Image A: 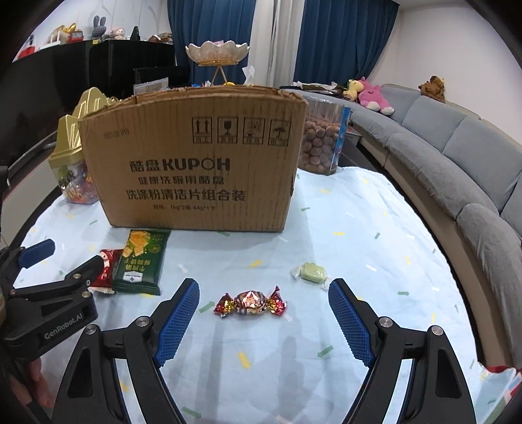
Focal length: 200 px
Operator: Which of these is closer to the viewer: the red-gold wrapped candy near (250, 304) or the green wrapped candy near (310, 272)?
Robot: the red-gold wrapped candy
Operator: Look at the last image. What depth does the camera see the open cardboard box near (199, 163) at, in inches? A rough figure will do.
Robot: approximately 7 inches
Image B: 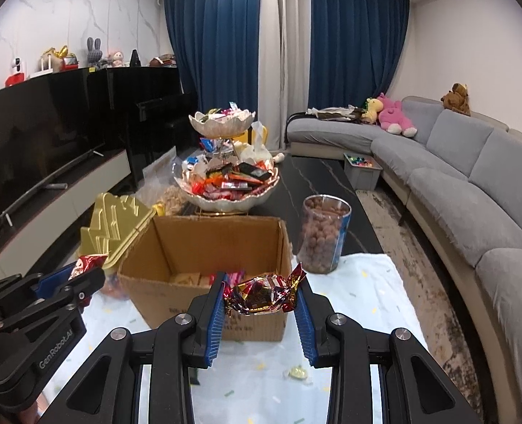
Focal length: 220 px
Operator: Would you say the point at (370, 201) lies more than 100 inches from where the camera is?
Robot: no
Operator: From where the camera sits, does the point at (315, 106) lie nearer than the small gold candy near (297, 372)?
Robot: no
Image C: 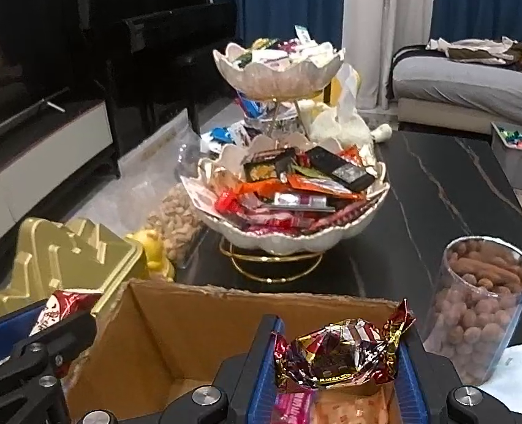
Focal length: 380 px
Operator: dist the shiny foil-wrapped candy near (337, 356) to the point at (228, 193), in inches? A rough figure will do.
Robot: approximately 16 inches
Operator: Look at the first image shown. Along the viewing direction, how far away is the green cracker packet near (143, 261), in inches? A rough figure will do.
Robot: approximately 7 inches
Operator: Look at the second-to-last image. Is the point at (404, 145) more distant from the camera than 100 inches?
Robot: no
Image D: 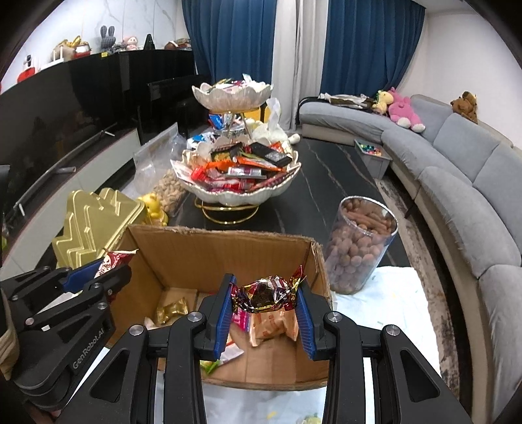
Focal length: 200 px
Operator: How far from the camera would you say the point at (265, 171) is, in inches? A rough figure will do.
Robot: approximately 15 inches
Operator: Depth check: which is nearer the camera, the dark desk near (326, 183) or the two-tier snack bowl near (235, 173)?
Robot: the two-tier snack bowl
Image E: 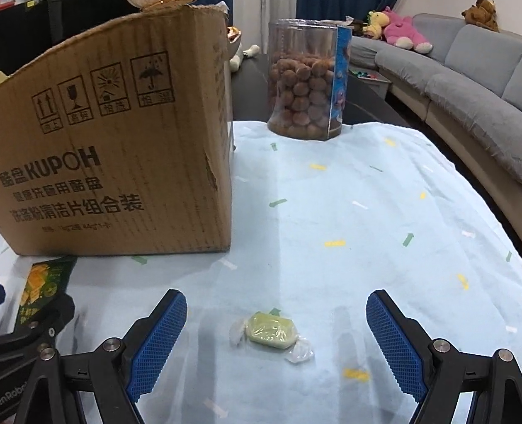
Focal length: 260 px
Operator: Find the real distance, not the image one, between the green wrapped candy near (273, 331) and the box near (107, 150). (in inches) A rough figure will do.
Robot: approximately 5 inches
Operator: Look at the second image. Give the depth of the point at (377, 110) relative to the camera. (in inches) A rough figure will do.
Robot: approximately 82 inches
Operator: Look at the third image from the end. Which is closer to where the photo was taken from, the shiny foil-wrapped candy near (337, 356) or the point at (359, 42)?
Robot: the shiny foil-wrapped candy near (337, 356)
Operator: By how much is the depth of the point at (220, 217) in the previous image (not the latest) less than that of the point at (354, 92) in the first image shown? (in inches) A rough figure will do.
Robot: 55 inches
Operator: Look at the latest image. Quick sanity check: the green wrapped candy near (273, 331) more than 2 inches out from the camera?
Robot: yes
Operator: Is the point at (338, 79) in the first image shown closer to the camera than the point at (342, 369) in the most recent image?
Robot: no
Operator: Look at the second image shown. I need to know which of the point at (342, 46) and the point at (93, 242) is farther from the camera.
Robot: the point at (342, 46)
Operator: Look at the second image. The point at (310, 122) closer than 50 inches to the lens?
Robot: no
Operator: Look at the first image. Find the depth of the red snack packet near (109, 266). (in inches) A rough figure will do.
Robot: approximately 6 inches
